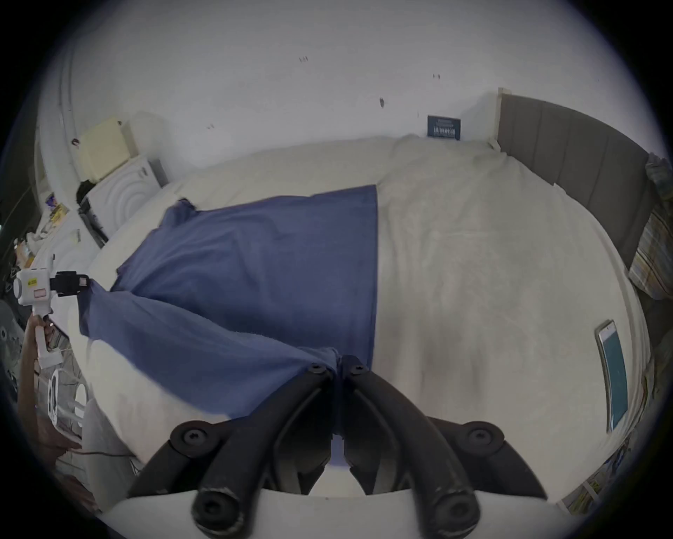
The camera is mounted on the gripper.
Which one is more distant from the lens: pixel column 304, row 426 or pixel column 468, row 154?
pixel column 468, row 154
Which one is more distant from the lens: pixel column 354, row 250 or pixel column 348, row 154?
pixel column 348, row 154
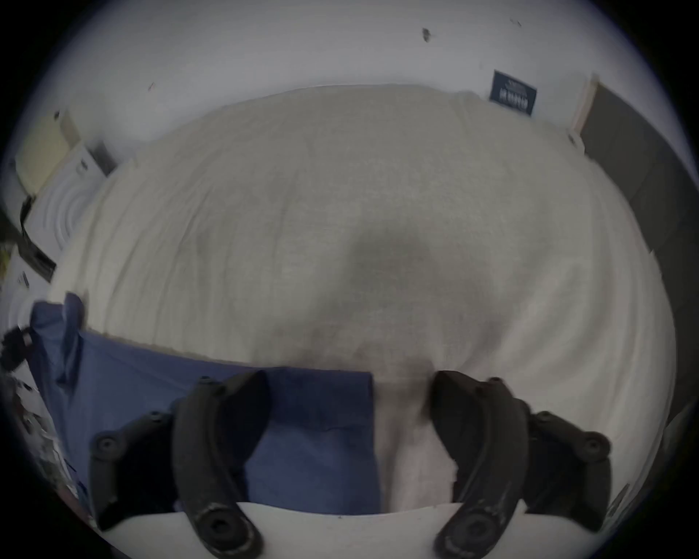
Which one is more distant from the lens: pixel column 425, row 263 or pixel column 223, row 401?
pixel column 425, row 263
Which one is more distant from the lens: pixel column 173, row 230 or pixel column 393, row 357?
pixel column 173, row 230
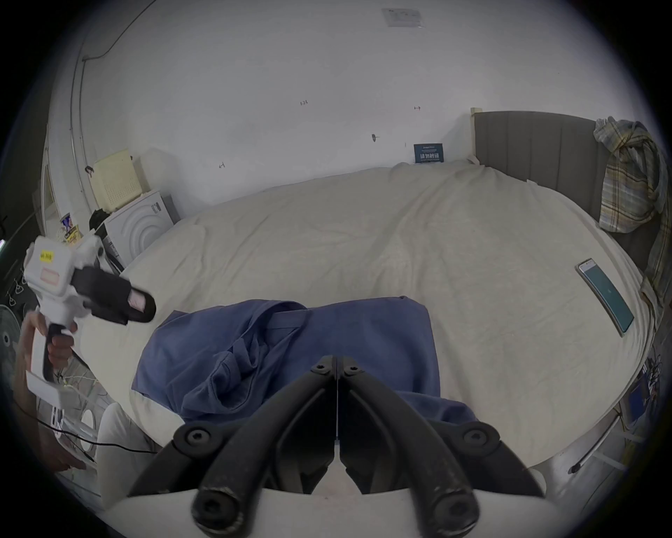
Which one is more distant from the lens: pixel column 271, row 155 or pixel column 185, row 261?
pixel column 271, row 155
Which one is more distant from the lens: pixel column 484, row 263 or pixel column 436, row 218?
pixel column 436, row 218
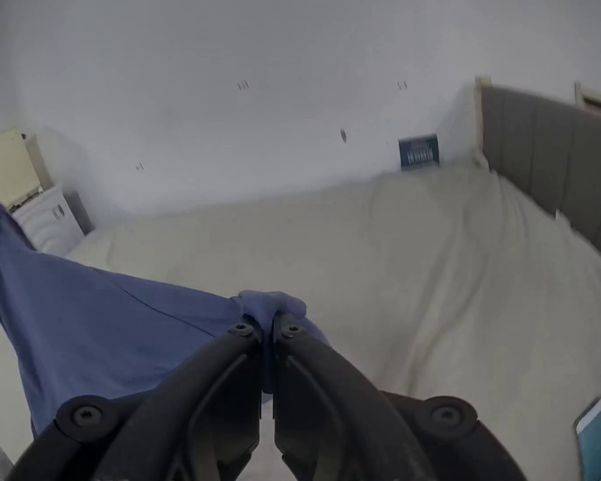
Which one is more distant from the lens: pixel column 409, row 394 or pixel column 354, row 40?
pixel column 354, row 40
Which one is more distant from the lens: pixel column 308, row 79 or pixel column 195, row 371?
pixel column 308, row 79
